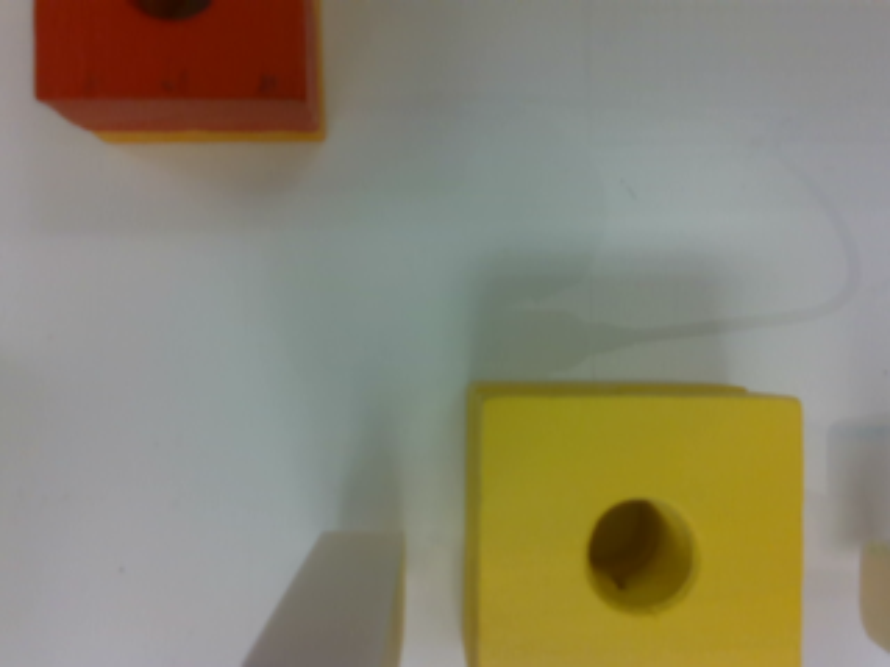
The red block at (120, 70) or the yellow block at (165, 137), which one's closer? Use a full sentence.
Of the red block at (120, 70) and the yellow block at (165, 137), the one nearer the lens is the red block.
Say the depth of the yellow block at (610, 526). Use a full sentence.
The distance from the camera to the yellow block at (610, 526) is 156 mm.
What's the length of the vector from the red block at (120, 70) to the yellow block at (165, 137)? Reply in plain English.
Straight-line distance, the red block at (120, 70) to the yellow block at (165, 137): 26 mm.
